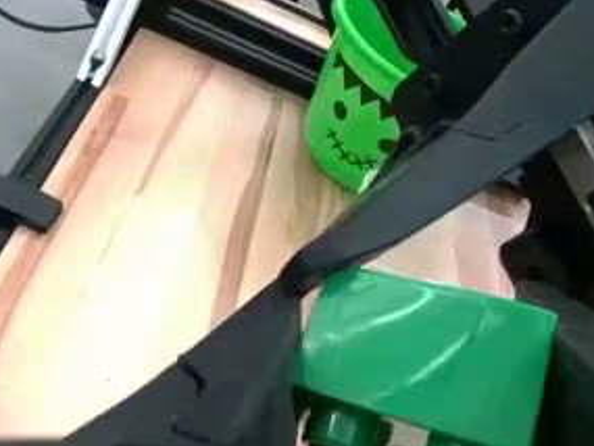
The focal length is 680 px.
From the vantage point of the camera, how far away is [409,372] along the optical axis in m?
0.087

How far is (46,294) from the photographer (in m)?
0.399

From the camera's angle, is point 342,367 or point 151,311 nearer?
point 342,367

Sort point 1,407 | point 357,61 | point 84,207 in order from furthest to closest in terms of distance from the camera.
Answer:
point 357,61
point 84,207
point 1,407

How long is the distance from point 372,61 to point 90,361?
0.898 ft

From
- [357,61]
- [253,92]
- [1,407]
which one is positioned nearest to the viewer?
[1,407]

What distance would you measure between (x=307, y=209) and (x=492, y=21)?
0.408m

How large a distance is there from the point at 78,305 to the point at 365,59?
25.7 centimetres

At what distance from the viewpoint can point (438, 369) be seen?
8.7 cm

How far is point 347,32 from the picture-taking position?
495mm

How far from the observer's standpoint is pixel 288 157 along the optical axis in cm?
58.2

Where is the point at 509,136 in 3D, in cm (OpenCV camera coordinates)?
(3.7, -1.5, 11.6)

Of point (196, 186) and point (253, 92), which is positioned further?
point (253, 92)

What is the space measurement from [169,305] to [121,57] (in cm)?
25.2

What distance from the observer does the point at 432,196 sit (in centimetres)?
10.8

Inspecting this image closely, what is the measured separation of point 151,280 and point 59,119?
0.150 meters

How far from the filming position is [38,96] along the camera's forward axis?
5.785ft

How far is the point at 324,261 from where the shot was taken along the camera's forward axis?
0.329 feet

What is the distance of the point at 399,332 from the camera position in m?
0.089

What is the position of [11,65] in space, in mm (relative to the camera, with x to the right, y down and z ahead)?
(-743, -413, 1797)

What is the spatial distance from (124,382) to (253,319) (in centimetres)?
31.7

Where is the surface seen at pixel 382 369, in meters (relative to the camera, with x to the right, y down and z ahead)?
(0.011, 0.019, 0.088)
